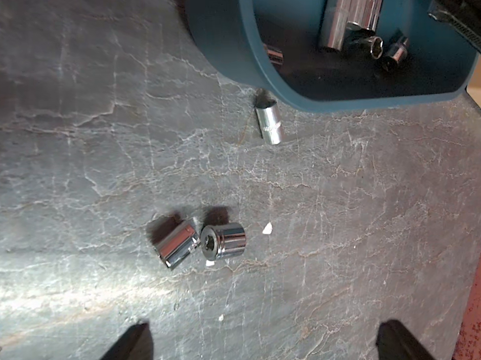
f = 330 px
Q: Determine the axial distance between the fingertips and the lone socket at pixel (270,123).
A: Approximately 0.131 m.
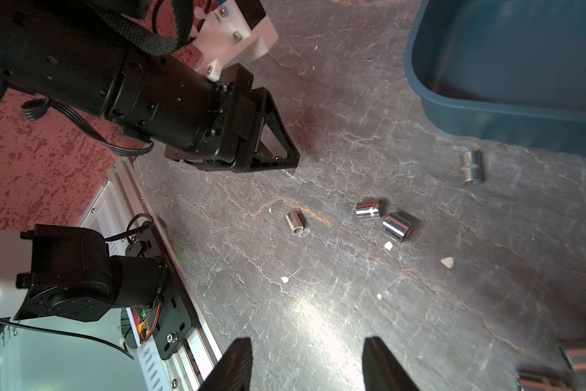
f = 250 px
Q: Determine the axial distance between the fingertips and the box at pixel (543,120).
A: Approximately 0.094 m.
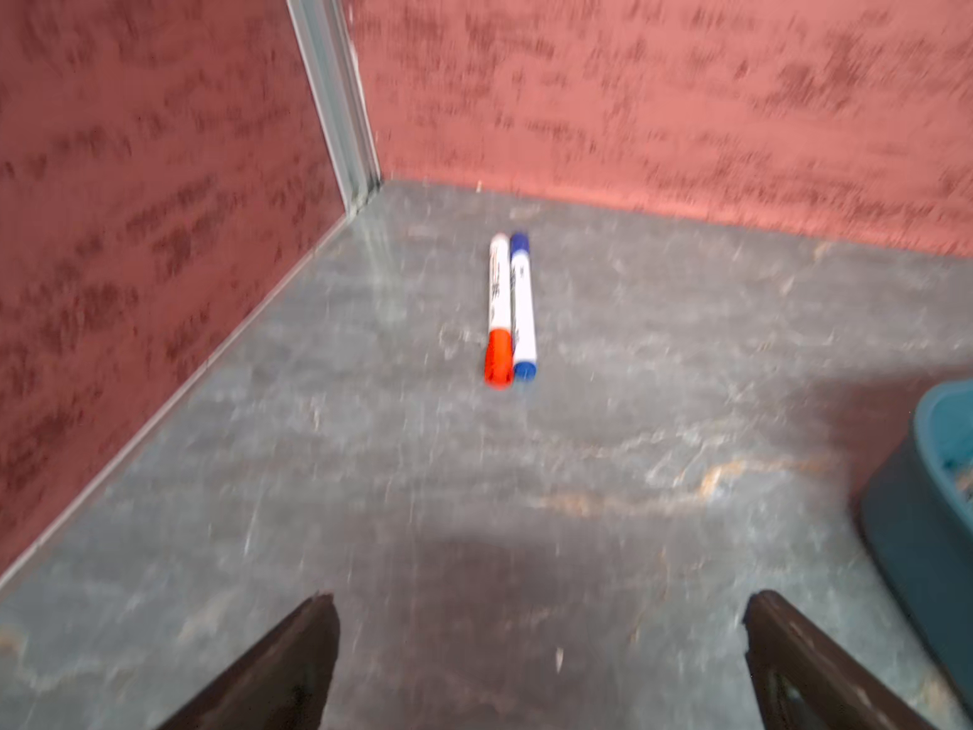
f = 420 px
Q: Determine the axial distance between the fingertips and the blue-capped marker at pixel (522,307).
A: Approximately 0.221 m.
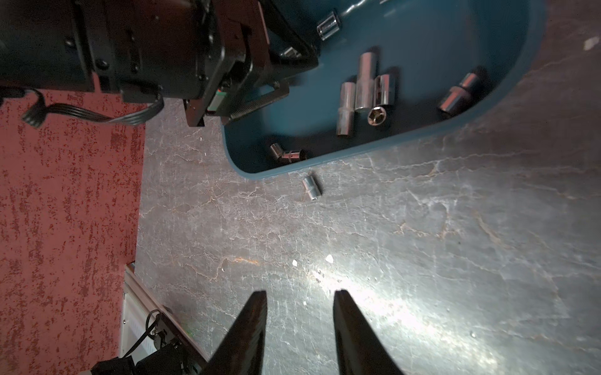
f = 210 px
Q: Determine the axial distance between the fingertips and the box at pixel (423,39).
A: Approximately 0.152 m.
